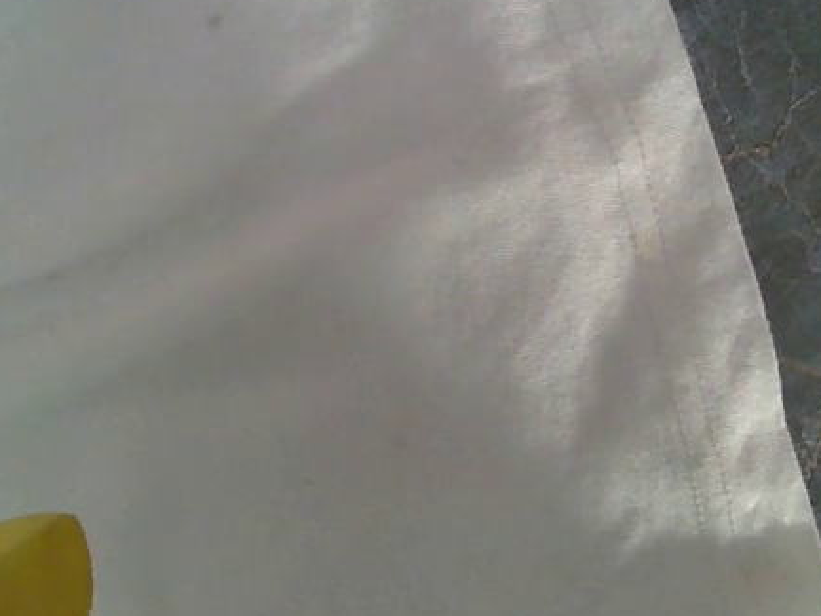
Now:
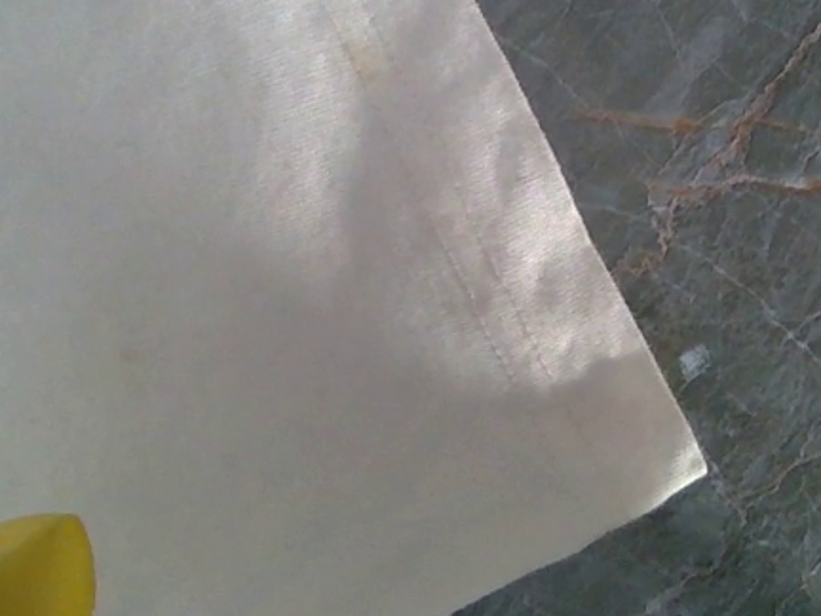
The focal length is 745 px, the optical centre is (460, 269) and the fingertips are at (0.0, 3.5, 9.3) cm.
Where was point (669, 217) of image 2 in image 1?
[817, 451]
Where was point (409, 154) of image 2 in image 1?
[663, 330]
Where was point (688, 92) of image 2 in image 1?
out of view
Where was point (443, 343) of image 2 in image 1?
[656, 485]
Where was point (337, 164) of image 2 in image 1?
[604, 325]
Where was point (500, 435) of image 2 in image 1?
[679, 576]
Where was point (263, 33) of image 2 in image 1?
[578, 216]
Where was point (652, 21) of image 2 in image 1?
out of view
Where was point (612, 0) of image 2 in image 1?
[801, 273]
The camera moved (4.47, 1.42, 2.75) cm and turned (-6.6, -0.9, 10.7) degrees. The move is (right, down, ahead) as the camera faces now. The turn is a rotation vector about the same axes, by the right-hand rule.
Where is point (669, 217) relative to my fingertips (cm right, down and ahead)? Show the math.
Match in image 1: (817, 451)
Lens distortion: small
Without the rotation = (817, 451) rotated by (6.6, 0.9, -10.7) degrees = (845, 294)
Disparity in x = 845 - 669 = 176 px
Pixels from centre = 845 - 460 = 385 px
Depth = (focal length * move right - pixels from centre * move ahead) / disparity = (745 * 4.47 - 385 * 2.75) / 176 = (3330.15 - 1058.75) / 176 = 2271.4 / 176 = 12.9 cm
Right of the camera = (x - centre x) * depth / focal length = (669 - 460) * 12.9 / 745 = 3.6 cm
Down from the camera = (y - centre y) * depth / focal length = (217 - 269) * 12.9 / 745 = -0.9 cm
Offset = (right, down, depth) - fingertips = (3.6, -0.9, 12.9) - (0.0, 3.5, 9.3) = (3.6, -4.4, 3.6) cm
Between the fingers? no
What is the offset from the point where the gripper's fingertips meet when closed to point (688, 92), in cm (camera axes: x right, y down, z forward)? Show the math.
Match in image 1: out of view, so can't triangulate
Depth by eye: about 12.4 cm
Right of the camera = (x - centre x) * depth / focal length = (688 - 460) * 12.4 / 745 = 3.8 cm
Down from the camera = (y - centre y) * depth / focal length = (92 - 269) * 12.4 / 745 = -2.9 cm
Offset = (right, down, depth) - fingertips = (3.8, -2.9, 12.4) - (0.0, 3.5, 9.3) = (3.8, -6.4, 3.1) cm
Between the fingers? no
